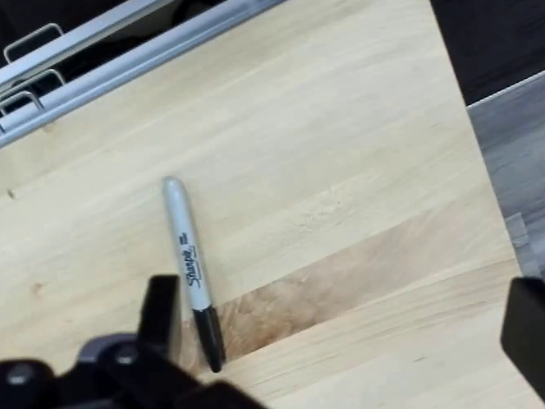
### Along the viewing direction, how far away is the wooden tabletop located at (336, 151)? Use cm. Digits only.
36.7

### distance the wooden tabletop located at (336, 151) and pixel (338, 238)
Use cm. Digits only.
5.7

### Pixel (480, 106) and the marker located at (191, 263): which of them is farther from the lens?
pixel (480, 106)

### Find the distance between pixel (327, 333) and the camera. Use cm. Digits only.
40.7

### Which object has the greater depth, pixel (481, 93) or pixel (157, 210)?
pixel (481, 93)

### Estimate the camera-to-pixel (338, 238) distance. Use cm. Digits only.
38.5

